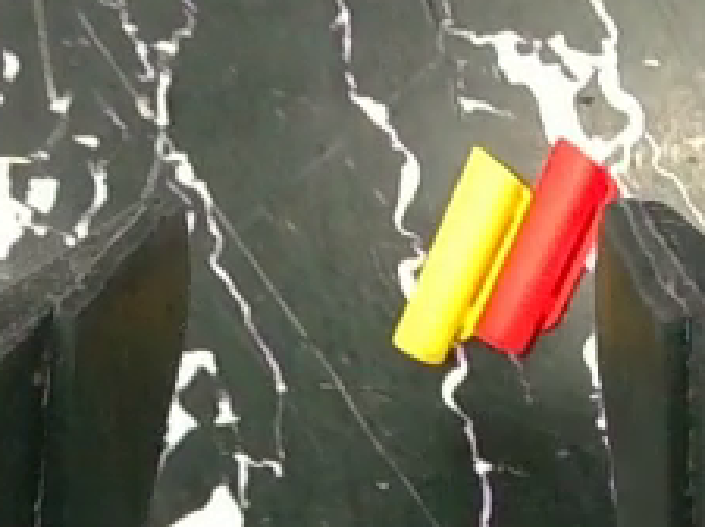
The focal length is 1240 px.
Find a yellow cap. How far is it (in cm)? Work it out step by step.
Pixel: (487, 211)
Endpoints: (420, 362), (503, 168)
Size in the image = sqrt((503 - 420)**2 + (362 - 168)**2) = 211 px
Actual size ~ 4.1 cm
Distance = focal length * actual size / size in the image = 1240 * 4.1 / 211 = 24.1 cm
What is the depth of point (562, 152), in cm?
23.9
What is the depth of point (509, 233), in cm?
24.2
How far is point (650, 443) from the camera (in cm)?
11.3
